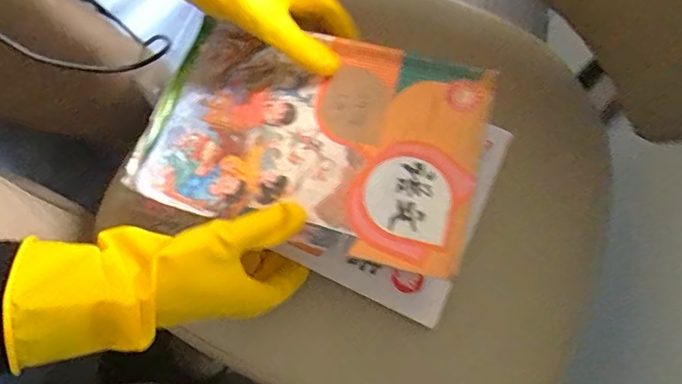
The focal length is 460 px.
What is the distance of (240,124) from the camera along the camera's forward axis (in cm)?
39.7

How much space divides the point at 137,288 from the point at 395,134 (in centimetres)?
23.1

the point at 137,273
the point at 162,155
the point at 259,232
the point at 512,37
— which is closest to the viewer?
the point at 137,273

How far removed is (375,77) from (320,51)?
0.053m

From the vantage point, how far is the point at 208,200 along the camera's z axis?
37.0 centimetres

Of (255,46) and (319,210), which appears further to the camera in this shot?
(255,46)

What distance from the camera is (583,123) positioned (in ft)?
1.678

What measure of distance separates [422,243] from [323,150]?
11.2cm

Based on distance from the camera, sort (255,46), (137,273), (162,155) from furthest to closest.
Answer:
(255,46)
(162,155)
(137,273)

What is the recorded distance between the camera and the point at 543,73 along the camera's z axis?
0.527 meters

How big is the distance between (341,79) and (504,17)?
25.7cm

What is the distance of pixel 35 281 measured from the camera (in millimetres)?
256

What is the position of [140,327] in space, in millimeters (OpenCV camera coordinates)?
(-124, 84, 285)

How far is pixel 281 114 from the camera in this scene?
40.0 cm

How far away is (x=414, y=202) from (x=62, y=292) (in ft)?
0.803

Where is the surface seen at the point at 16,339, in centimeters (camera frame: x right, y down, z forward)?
(-17.1, 7.8, 24.3)

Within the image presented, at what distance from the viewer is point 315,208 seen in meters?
0.367

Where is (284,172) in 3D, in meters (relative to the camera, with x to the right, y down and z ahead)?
(-0.046, -0.016, 0.378)

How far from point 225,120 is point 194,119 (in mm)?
26

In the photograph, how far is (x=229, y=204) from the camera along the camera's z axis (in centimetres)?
36.9

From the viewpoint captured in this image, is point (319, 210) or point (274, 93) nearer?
point (319, 210)

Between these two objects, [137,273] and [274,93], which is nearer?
[137,273]

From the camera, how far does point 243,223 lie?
0.338 meters
